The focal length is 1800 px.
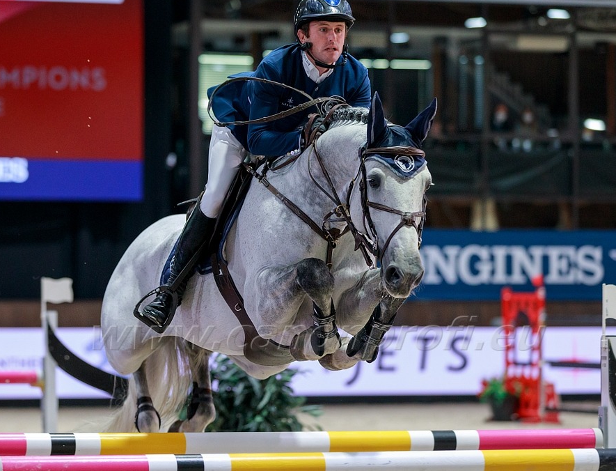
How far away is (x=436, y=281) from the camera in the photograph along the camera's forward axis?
20.9m

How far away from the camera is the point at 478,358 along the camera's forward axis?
1896 centimetres

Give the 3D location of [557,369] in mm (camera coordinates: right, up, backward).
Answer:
(2603, -1396, -18783)

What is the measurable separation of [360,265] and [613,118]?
17.3 m

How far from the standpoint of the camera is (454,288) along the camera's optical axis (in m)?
20.9

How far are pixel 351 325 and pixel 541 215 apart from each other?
58.0ft

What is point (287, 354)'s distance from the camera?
7.15 metres

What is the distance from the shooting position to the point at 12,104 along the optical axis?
19675 millimetres

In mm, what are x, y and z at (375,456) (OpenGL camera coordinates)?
(252, -823, -6722)

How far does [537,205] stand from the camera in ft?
79.3

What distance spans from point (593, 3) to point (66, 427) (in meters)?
9.56

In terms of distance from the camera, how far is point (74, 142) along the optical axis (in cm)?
2012

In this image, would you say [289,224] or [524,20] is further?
[524,20]

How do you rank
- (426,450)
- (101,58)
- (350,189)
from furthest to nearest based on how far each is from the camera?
(101,58), (426,450), (350,189)

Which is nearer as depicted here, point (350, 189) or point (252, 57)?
point (350, 189)

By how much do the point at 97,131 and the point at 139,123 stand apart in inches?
21.3

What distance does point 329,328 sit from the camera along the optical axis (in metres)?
6.33

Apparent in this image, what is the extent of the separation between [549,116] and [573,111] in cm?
45

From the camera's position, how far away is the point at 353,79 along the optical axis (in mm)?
7182

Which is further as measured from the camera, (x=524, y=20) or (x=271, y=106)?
(x=524, y=20)

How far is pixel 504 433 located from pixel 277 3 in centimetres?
1497

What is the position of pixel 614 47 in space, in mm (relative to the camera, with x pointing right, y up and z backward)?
(4067, 2486, -23877)

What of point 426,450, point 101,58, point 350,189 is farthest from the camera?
point 101,58
